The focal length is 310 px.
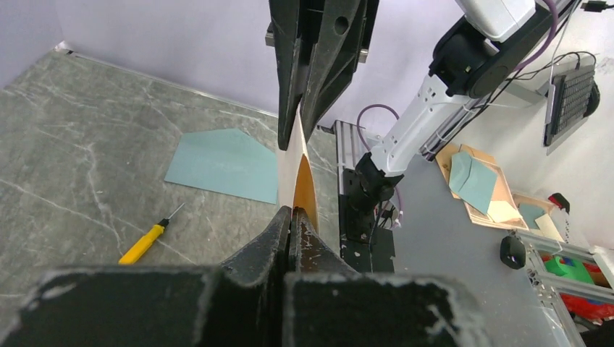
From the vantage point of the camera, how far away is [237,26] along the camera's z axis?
713 mm

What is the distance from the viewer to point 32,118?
0.582 meters

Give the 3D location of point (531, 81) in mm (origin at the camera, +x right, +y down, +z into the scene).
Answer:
(599, -250, 820)

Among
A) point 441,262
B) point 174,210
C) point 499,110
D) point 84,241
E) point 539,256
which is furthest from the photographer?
point 499,110

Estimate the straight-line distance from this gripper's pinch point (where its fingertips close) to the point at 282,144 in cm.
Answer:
6.9

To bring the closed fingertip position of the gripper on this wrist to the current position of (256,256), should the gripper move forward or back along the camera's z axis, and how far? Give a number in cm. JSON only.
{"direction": "back", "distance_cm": 6.4}

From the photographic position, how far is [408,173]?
0.868m

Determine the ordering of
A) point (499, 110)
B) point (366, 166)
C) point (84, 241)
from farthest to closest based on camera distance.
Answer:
point (499, 110)
point (366, 166)
point (84, 241)

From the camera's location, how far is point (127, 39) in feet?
2.443

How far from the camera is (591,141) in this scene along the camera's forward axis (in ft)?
3.993

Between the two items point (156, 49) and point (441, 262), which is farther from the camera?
point (156, 49)

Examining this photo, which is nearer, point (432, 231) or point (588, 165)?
point (432, 231)

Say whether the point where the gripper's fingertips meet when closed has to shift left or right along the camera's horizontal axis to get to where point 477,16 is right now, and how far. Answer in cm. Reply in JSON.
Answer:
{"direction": "right", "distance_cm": 21.0}

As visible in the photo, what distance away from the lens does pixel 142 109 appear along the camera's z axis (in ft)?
2.254

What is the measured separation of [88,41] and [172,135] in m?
0.348

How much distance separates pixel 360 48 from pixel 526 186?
4.995 ft

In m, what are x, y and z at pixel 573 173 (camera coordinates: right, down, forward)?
(1.169, -0.007, 1.353)

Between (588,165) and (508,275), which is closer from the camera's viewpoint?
(508,275)

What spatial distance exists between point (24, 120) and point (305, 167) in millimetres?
679

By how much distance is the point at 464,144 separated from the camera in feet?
3.462

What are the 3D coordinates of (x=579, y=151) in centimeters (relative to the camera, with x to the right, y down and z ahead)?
(111.5, -9.8, 126.0)

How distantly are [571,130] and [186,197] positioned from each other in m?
0.935

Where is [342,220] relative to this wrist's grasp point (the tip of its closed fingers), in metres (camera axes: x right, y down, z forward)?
(0.084, 0.081, 0.528)

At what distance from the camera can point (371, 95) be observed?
2.776 feet

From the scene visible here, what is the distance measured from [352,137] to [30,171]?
704 millimetres

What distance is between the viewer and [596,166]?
1.322 m

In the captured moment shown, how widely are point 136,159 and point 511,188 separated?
1497 mm
